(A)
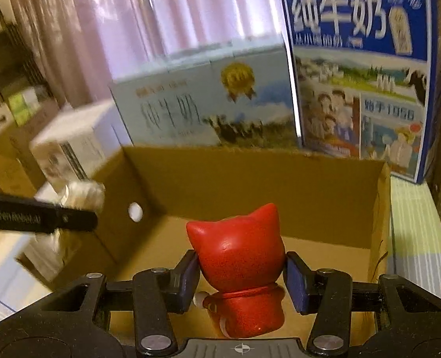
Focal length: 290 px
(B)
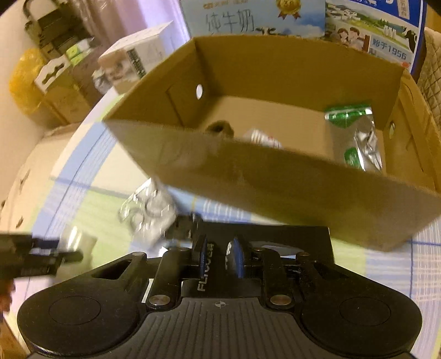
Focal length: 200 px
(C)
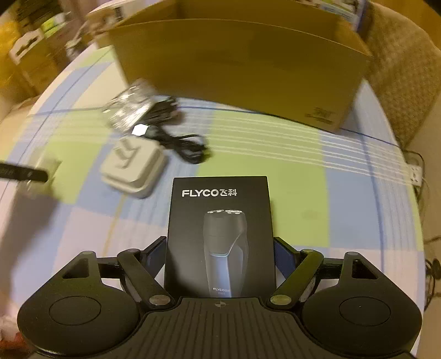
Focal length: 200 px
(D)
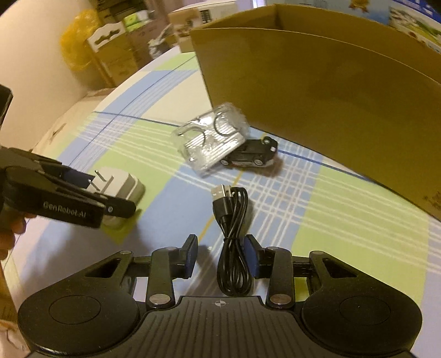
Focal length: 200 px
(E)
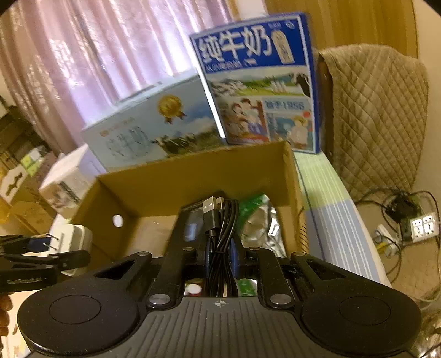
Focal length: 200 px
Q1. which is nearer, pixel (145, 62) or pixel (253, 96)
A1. Pixel (253, 96) is closer.

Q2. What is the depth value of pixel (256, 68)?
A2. About 315 millimetres.

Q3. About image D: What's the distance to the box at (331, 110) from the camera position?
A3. Somewhere near 152 millimetres.

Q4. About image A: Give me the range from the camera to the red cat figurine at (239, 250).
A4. The camera is 120 millimetres from the red cat figurine at (239, 250).

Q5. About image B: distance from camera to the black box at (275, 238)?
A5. The camera is 163 millimetres from the black box at (275, 238).

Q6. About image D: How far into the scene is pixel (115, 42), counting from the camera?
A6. 828 millimetres, roughly.

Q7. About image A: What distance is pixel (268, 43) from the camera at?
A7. Roughly 377 millimetres.

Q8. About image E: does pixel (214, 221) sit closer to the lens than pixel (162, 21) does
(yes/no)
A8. yes

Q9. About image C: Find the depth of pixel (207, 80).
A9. The camera is 235 millimetres from pixel (207, 80).

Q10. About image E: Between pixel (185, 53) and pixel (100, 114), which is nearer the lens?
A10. Should be pixel (100, 114).

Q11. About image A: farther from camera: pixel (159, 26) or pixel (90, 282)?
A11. My answer is pixel (159, 26).

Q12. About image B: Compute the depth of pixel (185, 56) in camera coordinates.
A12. I'd estimate 264 millimetres.

